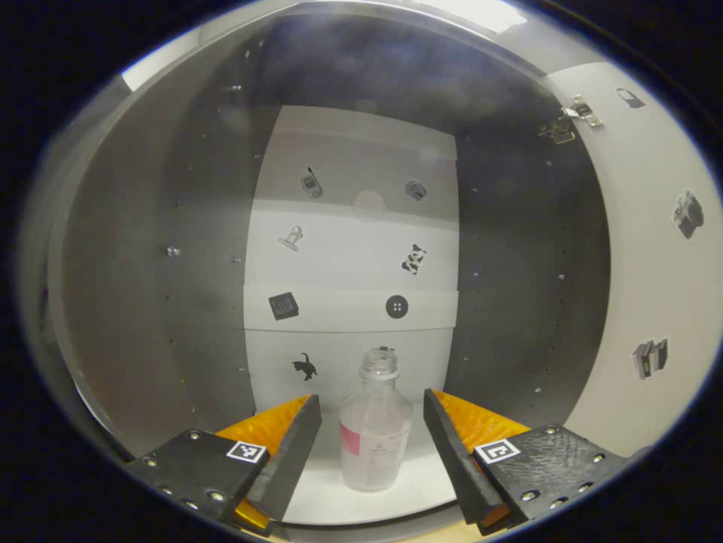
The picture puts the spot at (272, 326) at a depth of 33.2 cm.
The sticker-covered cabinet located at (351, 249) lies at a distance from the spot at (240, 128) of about 25.8 cm.
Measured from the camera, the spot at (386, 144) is 40.2 cm away.
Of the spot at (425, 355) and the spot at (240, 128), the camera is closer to the spot at (240, 128).
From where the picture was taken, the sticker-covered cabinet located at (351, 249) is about 37.3 cm away.
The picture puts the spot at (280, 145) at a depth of 35.2 cm.
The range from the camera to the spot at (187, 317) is 16.1 cm.
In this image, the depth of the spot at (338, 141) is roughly 37.9 cm.
